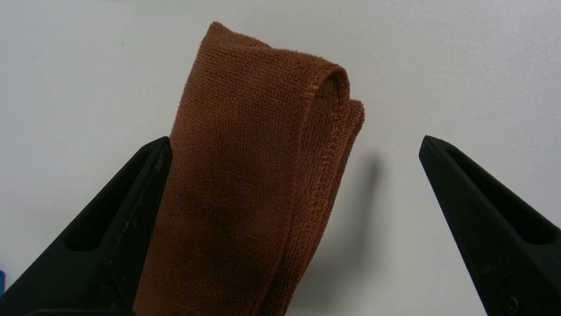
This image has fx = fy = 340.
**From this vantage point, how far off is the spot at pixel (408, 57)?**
Around 161mm.

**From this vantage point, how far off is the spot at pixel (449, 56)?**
Around 157mm.

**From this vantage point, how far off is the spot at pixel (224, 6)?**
Around 174mm.

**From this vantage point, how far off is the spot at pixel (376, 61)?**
Around 164mm.

